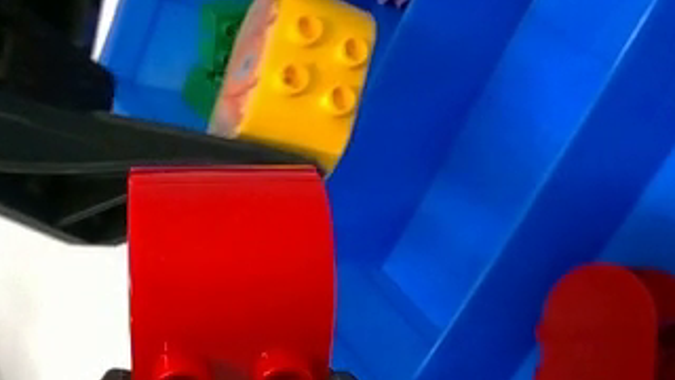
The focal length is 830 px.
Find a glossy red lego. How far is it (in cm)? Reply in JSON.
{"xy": [228, 245], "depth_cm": 12.8}
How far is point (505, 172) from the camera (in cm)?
32.8
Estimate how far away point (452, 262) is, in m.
0.35
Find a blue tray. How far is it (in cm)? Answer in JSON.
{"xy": [642, 66], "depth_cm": 23.9}
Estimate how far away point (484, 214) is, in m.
0.33
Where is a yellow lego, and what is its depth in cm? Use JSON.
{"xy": [296, 77], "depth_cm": 24.0}
